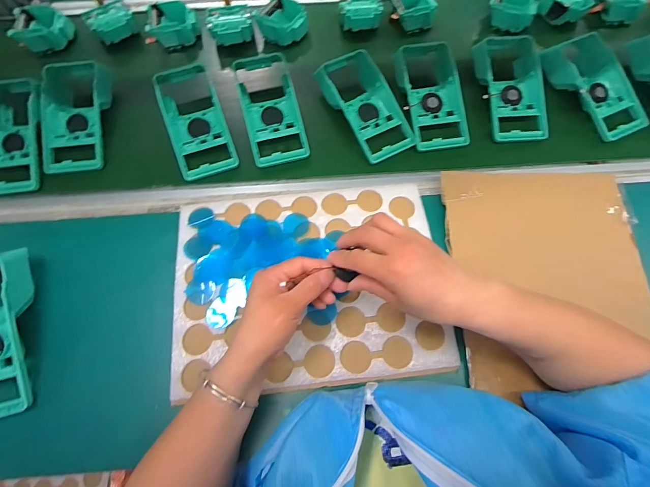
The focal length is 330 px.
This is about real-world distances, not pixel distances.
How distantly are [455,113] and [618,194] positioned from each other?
25.1 centimetres

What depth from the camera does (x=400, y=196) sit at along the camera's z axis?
1.502 feet

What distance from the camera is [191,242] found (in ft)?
1.421

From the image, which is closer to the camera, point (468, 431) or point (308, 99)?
point (468, 431)

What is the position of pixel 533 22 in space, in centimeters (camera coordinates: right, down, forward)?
(40.8, -43.4, 64.8)

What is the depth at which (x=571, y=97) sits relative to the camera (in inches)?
21.49

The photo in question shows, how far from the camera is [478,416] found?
0.901 feet

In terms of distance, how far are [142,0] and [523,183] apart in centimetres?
75.9

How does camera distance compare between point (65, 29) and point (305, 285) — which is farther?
point (65, 29)

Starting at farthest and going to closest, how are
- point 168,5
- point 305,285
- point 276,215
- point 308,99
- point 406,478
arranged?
1. point 168,5
2. point 308,99
3. point 276,215
4. point 305,285
5. point 406,478

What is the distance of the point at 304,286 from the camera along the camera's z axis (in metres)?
0.314

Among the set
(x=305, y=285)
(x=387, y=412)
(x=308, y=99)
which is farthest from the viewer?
(x=308, y=99)

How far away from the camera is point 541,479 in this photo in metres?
0.218

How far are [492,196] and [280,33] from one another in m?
0.461

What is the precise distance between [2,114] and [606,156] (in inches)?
38.62

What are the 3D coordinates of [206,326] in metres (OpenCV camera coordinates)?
(-0.140, 0.098, 0.391)

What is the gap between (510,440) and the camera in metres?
0.252

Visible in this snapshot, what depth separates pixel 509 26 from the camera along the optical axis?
2.006 ft

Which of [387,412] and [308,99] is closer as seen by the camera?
[387,412]

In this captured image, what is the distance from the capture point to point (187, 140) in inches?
19.64

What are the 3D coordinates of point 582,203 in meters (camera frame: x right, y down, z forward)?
(0.348, -0.055, 0.448)

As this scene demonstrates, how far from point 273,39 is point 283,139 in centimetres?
23.4

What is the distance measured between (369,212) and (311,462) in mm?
296
